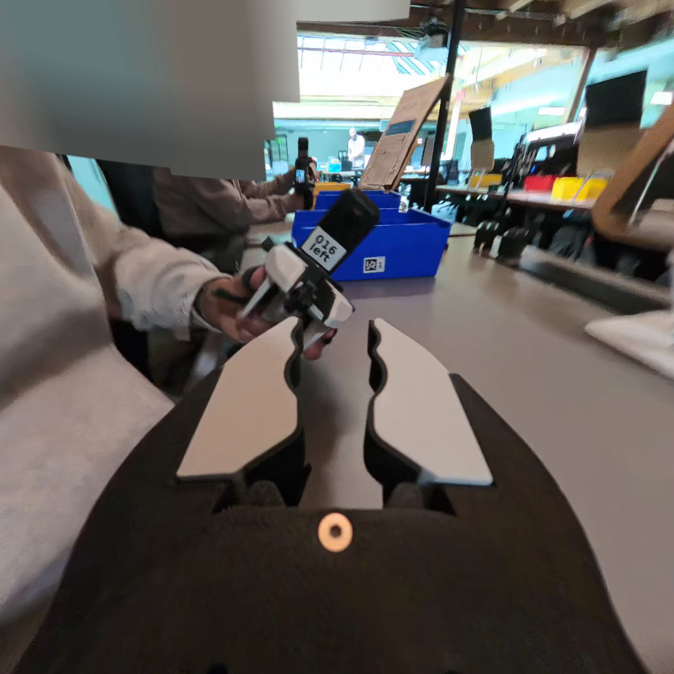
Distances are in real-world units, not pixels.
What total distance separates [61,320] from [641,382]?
545 millimetres

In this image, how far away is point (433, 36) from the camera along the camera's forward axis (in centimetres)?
475.4

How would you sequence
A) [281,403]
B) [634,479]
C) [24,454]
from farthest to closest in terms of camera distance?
1. [634,479]
2. [24,454]
3. [281,403]

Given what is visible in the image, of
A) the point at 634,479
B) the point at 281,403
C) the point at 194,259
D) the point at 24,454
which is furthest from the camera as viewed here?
the point at 194,259

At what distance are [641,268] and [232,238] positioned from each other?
2.431 metres

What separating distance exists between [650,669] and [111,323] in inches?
19.83

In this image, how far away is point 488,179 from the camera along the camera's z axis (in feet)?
8.706

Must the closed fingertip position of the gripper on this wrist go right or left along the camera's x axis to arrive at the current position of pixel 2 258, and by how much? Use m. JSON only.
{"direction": "left", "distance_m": 0.214}

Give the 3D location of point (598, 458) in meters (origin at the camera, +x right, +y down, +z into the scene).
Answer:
(0.204, 0.095, 0.220)

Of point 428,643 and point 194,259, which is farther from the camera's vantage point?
point 194,259

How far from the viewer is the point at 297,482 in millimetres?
201

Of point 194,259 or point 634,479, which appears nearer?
point 634,479

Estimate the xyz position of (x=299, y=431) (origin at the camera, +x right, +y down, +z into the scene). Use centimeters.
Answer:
(-1.0, 2.5, 7.4)

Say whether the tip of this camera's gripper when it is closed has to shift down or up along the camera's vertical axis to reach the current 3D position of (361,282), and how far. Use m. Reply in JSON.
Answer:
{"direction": "up", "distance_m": 0.099}

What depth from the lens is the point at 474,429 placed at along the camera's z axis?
0.248 feet

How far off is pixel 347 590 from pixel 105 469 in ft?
0.730

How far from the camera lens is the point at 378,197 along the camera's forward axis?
91.5 cm

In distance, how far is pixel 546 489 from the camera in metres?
0.062

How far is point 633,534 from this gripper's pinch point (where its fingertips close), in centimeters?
22.7

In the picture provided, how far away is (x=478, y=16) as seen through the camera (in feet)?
16.114

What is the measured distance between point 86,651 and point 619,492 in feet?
0.944

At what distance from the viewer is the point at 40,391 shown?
8.14 inches

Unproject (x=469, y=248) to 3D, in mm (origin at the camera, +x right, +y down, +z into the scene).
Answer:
(357, -238, 764)

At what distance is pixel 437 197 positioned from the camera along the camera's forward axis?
3.211 m

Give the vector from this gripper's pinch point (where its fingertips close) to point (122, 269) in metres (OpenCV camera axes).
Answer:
(-0.247, -0.071, 0.181)

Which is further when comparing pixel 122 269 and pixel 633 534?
pixel 122 269

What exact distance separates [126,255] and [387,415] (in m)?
0.386
